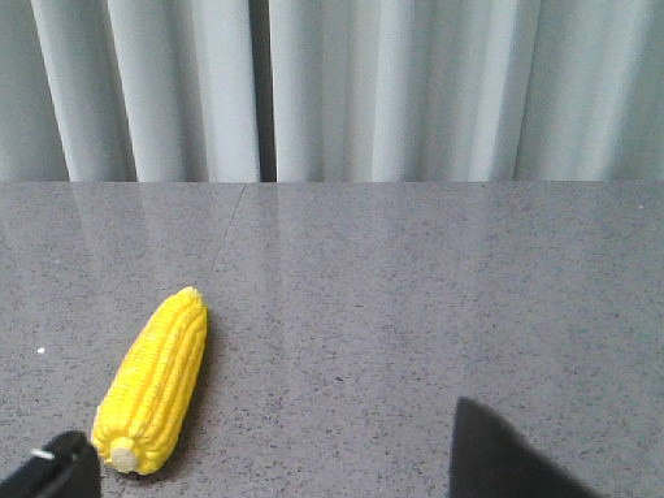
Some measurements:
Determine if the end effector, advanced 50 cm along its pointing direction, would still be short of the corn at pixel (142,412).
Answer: no
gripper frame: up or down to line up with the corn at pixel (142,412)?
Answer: down
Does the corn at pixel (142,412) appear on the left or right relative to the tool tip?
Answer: left
